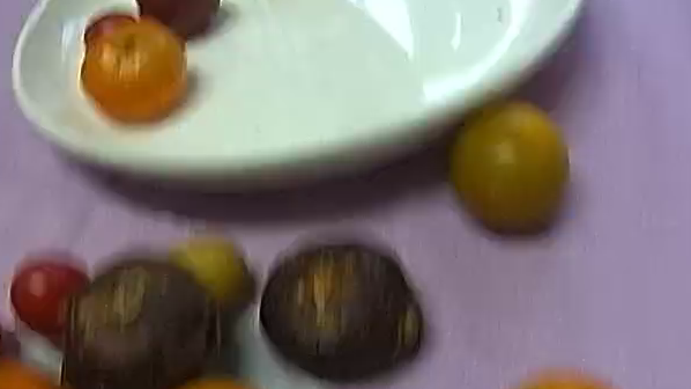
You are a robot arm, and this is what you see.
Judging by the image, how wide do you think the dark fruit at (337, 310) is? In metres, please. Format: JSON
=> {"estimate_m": 0.040}
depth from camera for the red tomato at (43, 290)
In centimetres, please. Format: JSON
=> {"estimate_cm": 20.8}
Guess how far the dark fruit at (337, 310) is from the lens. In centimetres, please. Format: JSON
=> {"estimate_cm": 18.7}
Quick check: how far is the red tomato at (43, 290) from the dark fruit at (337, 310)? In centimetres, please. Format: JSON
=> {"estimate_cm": 9.4}
